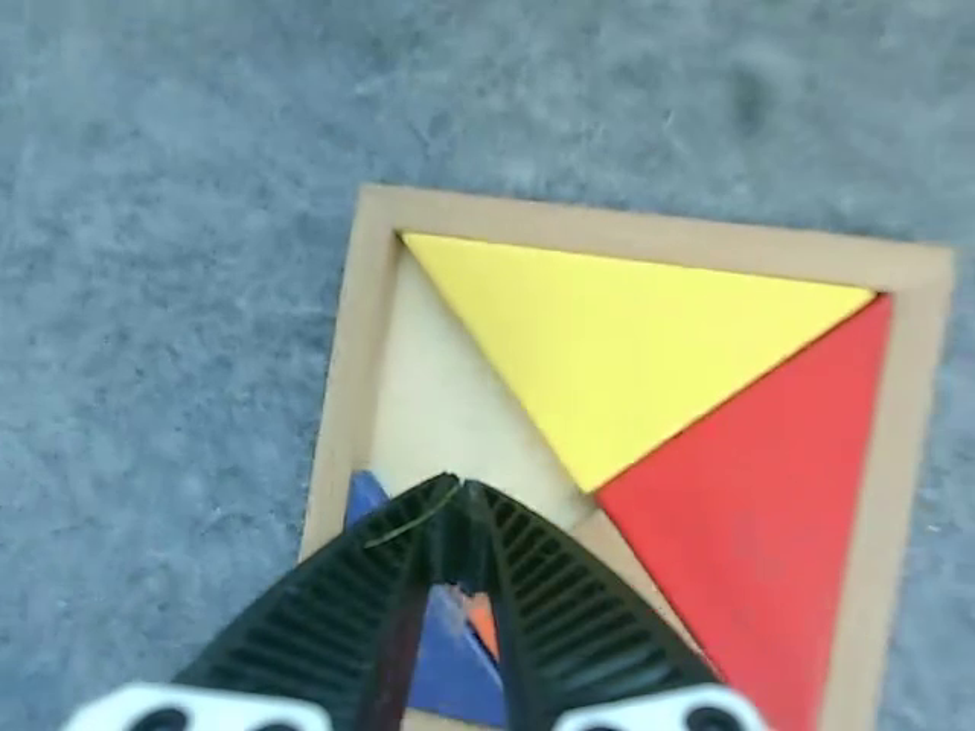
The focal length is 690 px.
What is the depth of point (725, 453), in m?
0.14
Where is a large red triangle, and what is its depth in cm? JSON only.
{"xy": [747, 518], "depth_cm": 13.5}
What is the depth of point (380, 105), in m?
0.16
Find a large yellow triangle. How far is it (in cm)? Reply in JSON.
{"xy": [625, 341], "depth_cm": 14.0}
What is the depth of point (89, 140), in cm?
17.3
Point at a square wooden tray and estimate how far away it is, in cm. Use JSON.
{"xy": [349, 329], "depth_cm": 15.1}
